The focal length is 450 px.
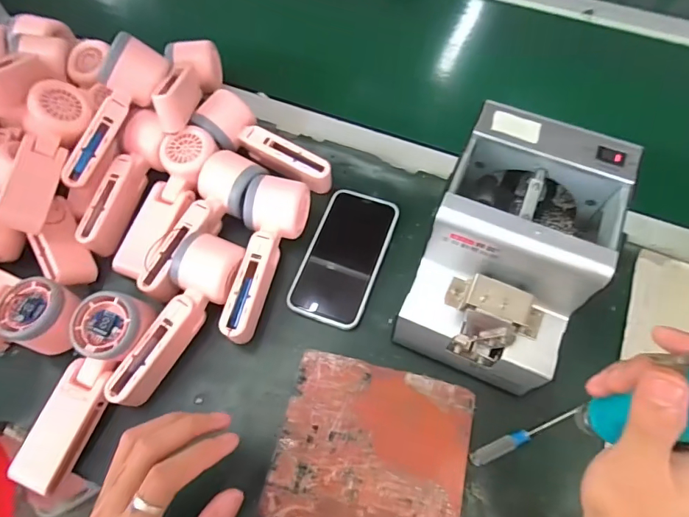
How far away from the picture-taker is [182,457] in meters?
0.284

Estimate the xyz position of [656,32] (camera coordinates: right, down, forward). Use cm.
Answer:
(44.9, -32.6, 64.9)

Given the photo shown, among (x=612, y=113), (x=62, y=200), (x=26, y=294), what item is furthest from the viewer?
(x=612, y=113)

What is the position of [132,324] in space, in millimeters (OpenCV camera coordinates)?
(-182, 57, 388)

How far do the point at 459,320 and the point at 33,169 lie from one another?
42.3cm

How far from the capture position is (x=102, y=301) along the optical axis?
40.1cm

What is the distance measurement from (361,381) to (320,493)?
8.8 centimetres

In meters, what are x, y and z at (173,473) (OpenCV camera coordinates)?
(-0.106, 0.134, 0.280)

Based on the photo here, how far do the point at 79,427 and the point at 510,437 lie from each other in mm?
361

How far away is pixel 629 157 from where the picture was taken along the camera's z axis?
0.332 metres

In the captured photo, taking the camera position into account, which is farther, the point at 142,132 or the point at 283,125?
the point at 283,125

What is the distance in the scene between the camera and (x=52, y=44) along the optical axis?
511 mm

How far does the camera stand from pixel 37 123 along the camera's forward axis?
44.9cm

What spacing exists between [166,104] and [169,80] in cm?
3.8

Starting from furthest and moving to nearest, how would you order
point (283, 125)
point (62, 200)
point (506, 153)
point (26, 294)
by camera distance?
point (283, 125)
point (62, 200)
point (26, 294)
point (506, 153)

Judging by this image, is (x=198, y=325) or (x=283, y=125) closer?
(x=198, y=325)

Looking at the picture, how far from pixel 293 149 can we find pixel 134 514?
347mm

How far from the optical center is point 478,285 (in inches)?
13.39

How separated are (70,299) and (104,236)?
0.080m

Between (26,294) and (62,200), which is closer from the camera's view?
(26,294)

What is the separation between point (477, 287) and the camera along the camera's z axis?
34.0 cm

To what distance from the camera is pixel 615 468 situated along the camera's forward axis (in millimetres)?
246

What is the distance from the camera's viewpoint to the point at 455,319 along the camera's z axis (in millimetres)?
353
